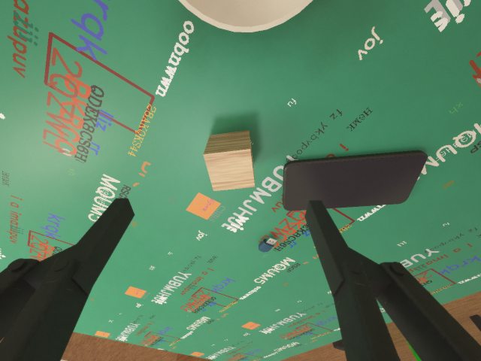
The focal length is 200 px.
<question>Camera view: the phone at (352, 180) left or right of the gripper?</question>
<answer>Right.</answer>
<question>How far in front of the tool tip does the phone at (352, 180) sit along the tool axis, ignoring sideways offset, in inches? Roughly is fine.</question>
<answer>4 inches.</answer>
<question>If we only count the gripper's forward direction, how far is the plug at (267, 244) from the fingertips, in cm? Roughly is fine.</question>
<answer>11 centimeters.</answer>
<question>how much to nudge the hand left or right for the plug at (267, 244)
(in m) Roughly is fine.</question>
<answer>Right: 0.05 meters.</answer>
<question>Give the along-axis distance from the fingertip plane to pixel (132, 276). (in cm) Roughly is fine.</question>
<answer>12 centimeters.</answer>
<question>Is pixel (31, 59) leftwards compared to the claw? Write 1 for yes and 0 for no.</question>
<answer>1</answer>
